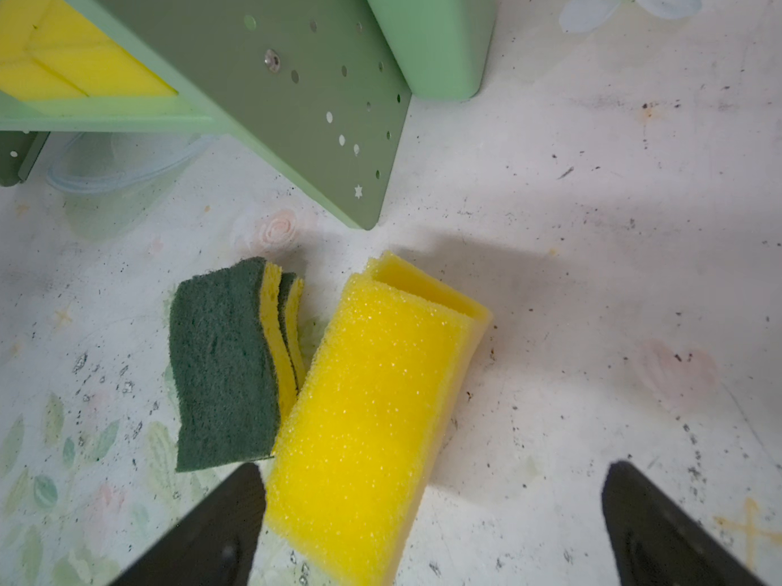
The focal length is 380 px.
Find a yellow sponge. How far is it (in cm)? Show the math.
Position in the image: (362, 429)
Edge pixels: (300, 393), (439, 445)
Span in pixels = sqrt((439 - 300)^2 + (445 - 393)^2) = 148 px
Actual span ≈ 7.1 cm
Depth = focal length * actual span / span in pixels = 380 * 7.1 / 148 = 18.2 cm
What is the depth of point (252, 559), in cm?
8.7
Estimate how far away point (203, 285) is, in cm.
24.9
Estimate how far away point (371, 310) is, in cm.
18.6
